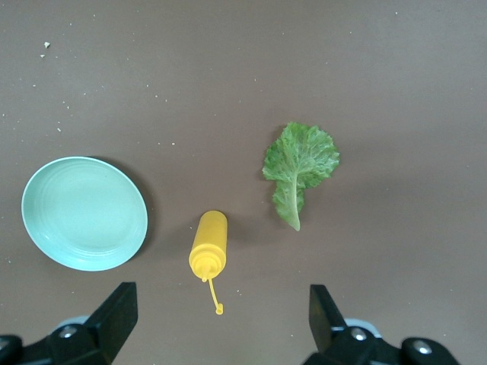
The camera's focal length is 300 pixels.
Operator: alignment move for the lettuce leaf? A rough figure will do. Spell it out.
Robot: Eleven centimetres right; seven centimetres up
Operator: By how much, and which way, is the mustard bottle off to the side of the gripper? A rough figure will do. Spell it out.
Robot: Three centimetres left
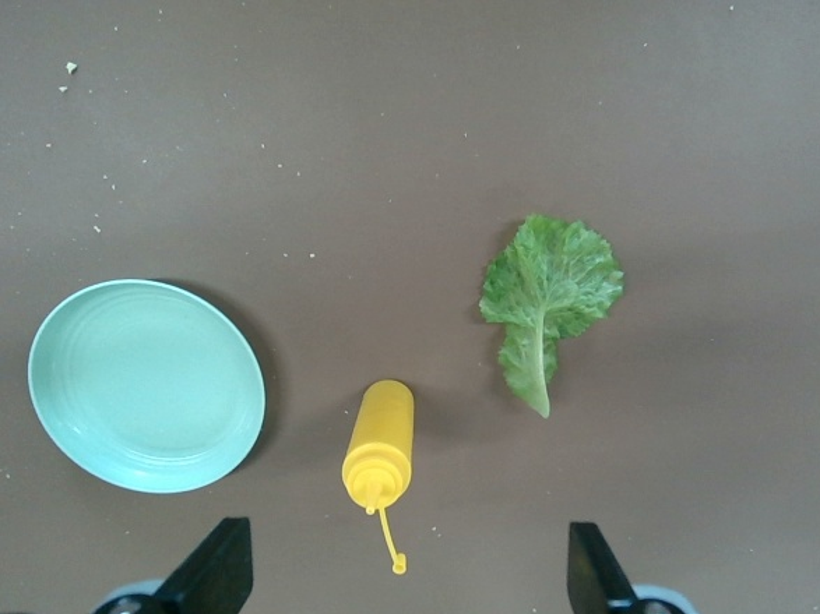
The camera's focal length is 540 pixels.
Operator: alignment move for the lettuce leaf? A rough figure will do. Spell it out.
Robot: Ten centimetres right; seven centimetres up
Operator: By how much, and which way, is the mint-green plate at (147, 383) off to the side of the gripper? A rough figure will do. Spell it out.
Robot: Twenty-six centimetres left
